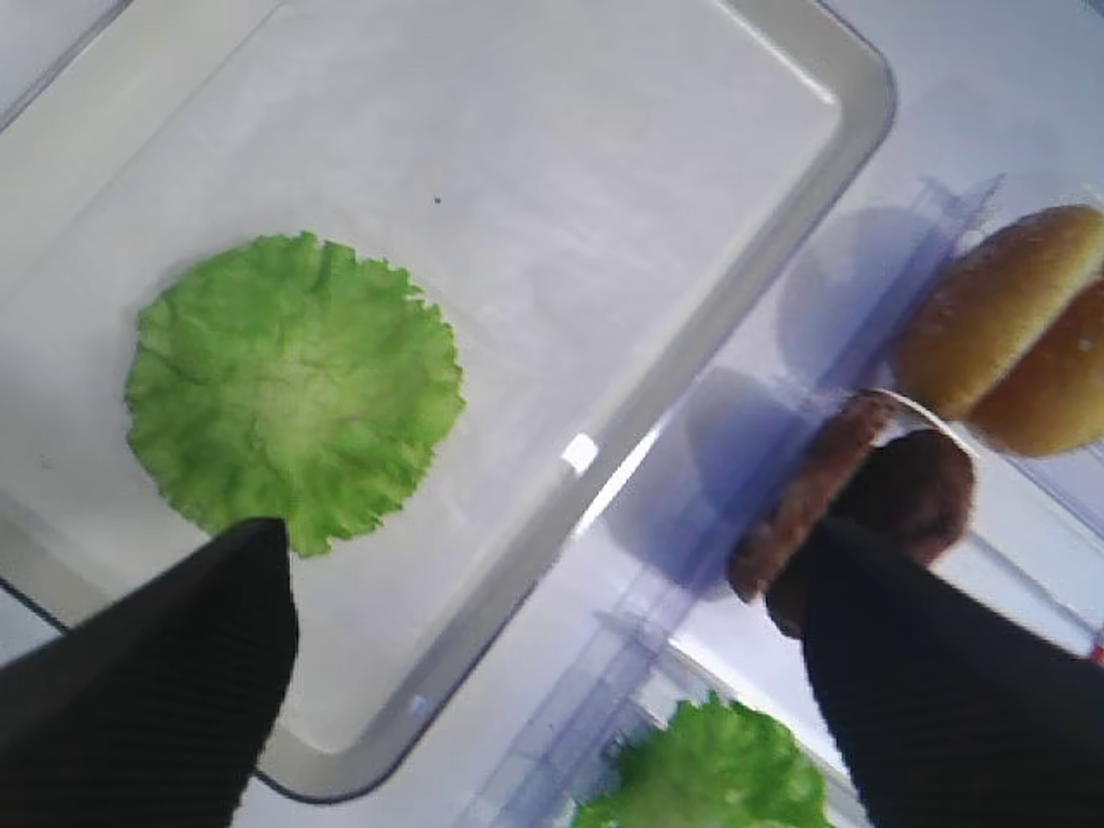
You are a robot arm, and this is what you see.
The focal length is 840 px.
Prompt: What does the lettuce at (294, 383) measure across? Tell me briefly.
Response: The physical width of the lettuce at (294, 383) comes out to 114 millimetres.

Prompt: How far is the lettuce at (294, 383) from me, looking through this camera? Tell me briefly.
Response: The z-distance from the camera to the lettuce at (294, 383) is 305 millimetres.

